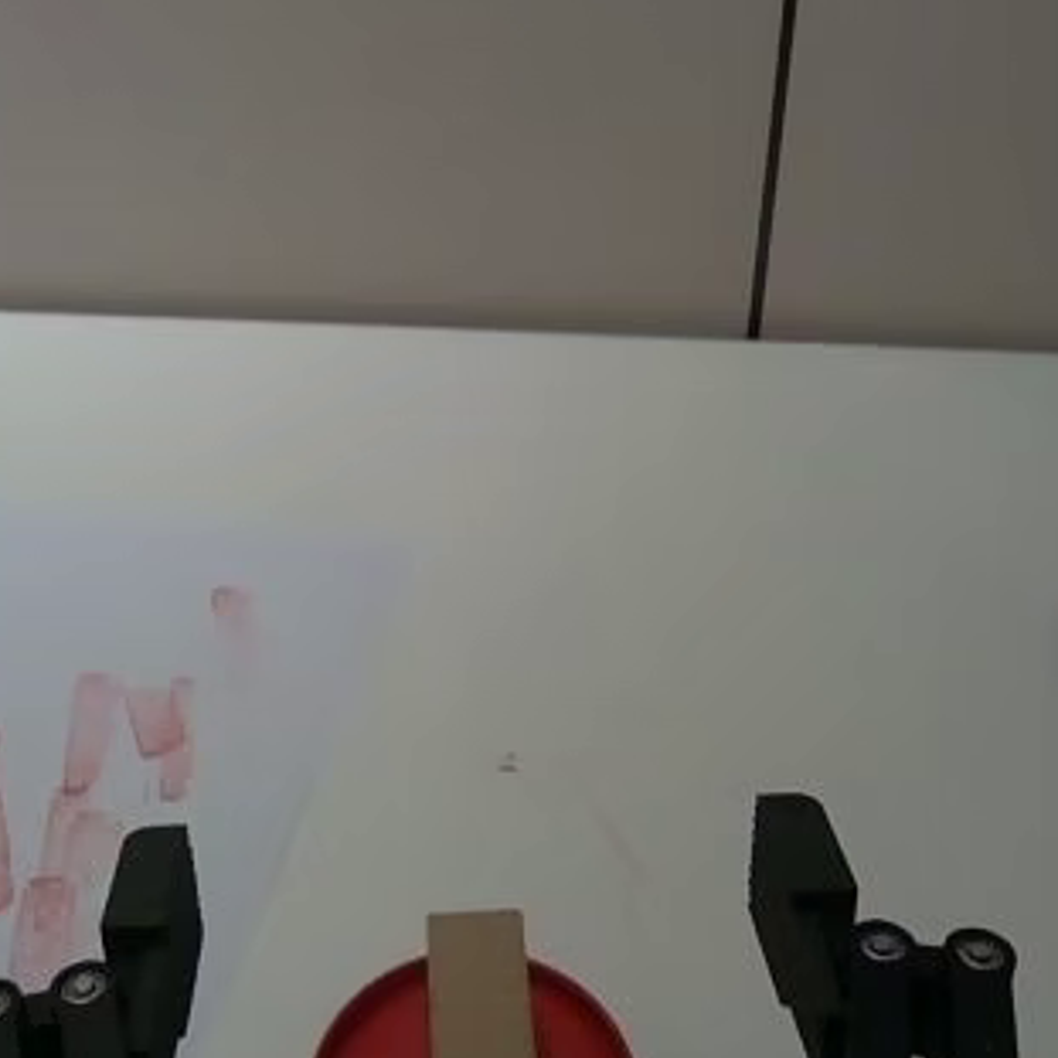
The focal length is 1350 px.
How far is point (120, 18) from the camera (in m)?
0.441
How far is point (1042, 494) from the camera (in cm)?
40.3
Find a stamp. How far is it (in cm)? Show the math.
Position in the image: (477, 1012)
Opposite edges: (431, 1022), (533, 1016)
Apparent size = sqrt((533 - 431)**2 + (1022 - 1016)**2) = 102 px
Actual size ~ 1.8 cm
Distance = focal length * actual size / apparent size = 1350 * 1.8 / 102 = 23.8 cm
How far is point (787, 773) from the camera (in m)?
0.332
